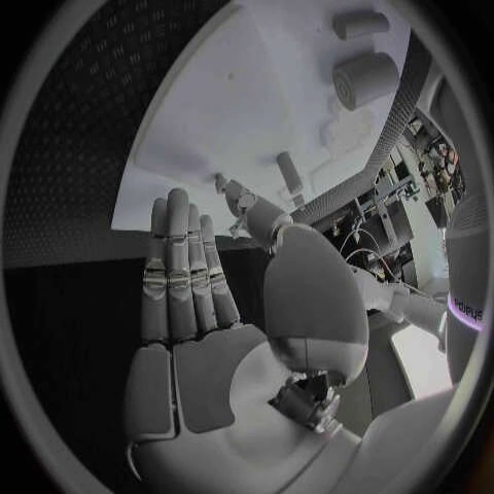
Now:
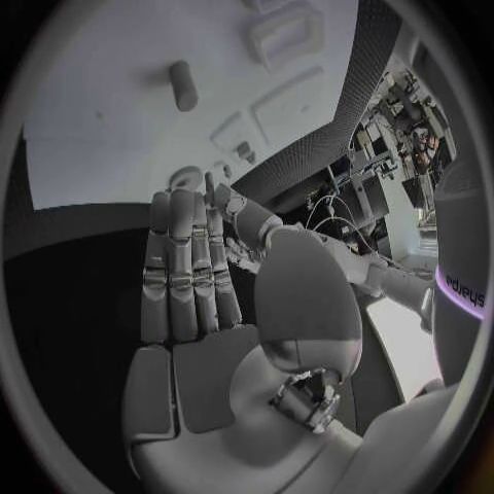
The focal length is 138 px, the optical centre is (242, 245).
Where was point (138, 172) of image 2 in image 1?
[218, 213]
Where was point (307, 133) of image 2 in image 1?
[343, 180]
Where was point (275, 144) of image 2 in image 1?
[318, 191]
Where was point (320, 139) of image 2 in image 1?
[352, 181]
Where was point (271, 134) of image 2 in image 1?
[317, 185]
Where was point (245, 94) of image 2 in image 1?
[309, 164]
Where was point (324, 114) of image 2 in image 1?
[358, 166]
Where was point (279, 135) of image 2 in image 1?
[323, 185]
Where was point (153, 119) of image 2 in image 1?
[248, 180]
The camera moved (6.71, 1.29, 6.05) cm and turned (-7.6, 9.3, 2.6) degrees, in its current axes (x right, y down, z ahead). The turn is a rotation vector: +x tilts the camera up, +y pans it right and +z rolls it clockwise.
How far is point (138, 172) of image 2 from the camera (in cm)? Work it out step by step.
In image 1: (218, 213)
Lens distortion: too large to triangulate
Depth by eye: about 15.0 cm
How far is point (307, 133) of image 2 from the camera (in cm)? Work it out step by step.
In image 1: (343, 180)
Lens distortion: too large to triangulate
Depth by eye: about 25.5 cm
